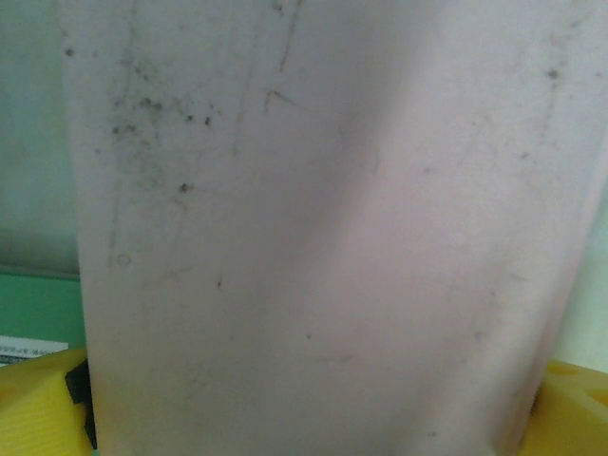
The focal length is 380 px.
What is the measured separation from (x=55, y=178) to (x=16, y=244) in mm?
24

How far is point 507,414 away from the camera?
76 millimetres

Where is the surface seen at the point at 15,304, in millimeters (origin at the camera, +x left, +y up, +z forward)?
(70, -18, 92)

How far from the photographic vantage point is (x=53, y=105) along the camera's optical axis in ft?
0.30

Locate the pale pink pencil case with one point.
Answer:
(313, 237)

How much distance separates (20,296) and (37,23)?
0.07 meters

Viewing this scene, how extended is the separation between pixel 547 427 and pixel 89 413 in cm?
9.7

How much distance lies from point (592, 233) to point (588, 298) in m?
0.02

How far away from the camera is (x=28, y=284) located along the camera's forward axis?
9.0 centimetres

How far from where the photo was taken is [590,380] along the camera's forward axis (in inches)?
2.91

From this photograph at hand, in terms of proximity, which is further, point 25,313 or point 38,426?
point 25,313

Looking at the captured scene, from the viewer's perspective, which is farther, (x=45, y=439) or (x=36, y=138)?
(x=36, y=138)

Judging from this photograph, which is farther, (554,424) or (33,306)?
(33,306)

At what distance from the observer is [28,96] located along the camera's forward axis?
9.1 cm

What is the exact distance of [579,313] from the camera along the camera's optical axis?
90 millimetres

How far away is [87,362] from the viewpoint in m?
0.08

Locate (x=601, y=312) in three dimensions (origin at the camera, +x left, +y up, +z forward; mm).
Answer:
(-74, -20, 90)

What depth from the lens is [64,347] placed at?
0.09m
